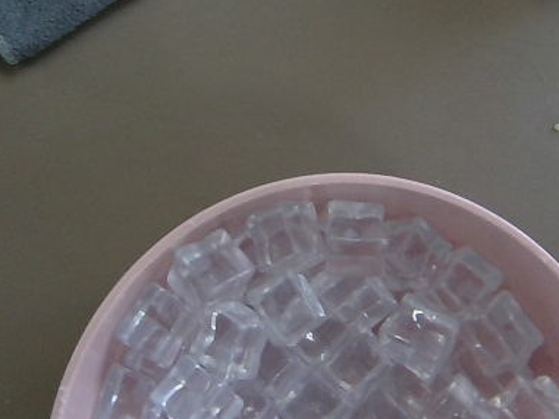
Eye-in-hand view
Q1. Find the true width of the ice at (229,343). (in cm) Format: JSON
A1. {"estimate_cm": 2.5}

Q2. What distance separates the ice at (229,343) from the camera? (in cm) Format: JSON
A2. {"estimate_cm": 25.8}

